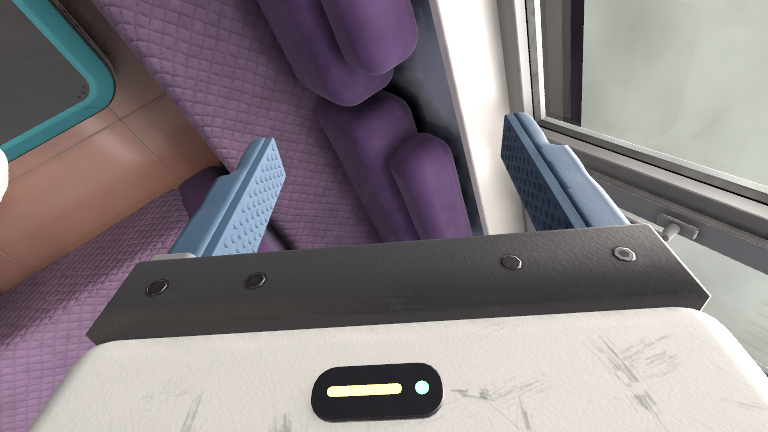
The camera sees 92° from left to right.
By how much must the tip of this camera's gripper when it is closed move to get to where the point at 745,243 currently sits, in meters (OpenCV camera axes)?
(0.617, 0.077, 0.475)

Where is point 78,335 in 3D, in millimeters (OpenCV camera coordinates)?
(-959, 375, 1167)

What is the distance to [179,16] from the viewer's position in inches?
36.71

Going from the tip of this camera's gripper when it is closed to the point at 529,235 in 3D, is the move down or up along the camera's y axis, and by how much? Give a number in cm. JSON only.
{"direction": "down", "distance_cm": 3.4}

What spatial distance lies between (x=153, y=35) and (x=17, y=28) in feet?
1.037

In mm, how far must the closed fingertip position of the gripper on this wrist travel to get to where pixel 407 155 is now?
854

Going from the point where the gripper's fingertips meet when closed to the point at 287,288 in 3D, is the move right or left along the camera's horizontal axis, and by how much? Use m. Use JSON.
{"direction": "left", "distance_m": 0.021}

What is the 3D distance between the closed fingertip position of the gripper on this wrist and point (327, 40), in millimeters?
781

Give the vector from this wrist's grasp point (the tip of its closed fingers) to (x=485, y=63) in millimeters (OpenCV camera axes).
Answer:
(231, -321, 694)

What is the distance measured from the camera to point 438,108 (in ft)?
3.575

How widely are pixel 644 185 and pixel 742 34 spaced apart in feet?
6.037

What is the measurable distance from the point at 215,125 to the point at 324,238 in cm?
59.9

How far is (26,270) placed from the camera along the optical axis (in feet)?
4.521

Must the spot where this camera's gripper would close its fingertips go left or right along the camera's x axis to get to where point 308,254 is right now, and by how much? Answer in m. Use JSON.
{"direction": "left", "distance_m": 0.018}

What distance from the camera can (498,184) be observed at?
3.584ft

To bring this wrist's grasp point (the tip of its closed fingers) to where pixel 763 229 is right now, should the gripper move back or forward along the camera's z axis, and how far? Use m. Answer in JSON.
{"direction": "forward", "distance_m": 0.459}

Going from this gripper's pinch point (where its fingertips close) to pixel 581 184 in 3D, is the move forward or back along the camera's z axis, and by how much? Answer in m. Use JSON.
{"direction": "back", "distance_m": 0.053}

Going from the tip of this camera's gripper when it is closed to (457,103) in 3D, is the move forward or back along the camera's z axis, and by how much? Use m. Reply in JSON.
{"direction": "forward", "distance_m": 0.716}

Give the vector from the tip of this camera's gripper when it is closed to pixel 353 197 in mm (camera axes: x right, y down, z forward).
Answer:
(-124, -44, 1322)

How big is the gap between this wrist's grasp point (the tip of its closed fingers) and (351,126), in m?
0.905
